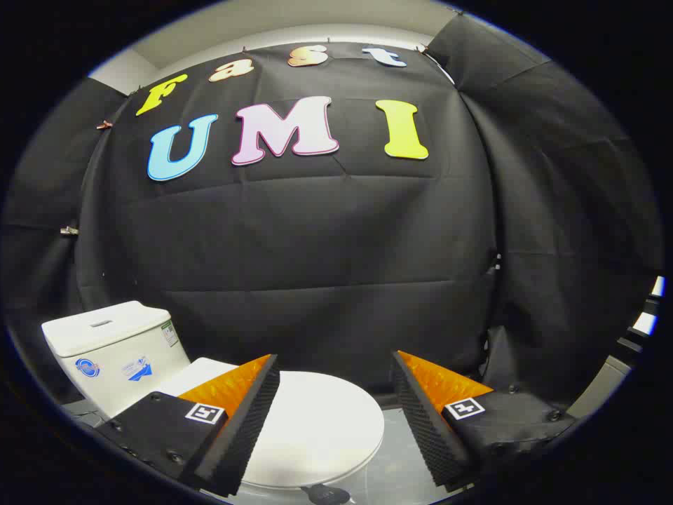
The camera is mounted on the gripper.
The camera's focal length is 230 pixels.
(1) Please tell me the depth of the spot at pixel (207, 116) as seen from the camera.
Solution: Approx. 649 mm
(2) From where this photo was taken, how far away is the spot at pixel (440, 344)?
Solution: Approx. 793 mm
(3) How far does the spot at pixel (171, 351) lie from the point of view of this shot?
Solution: Approx. 397 mm
(4) How much distance separates the camera from the spot at pixel (407, 215)?
Solution: Approx. 735 mm
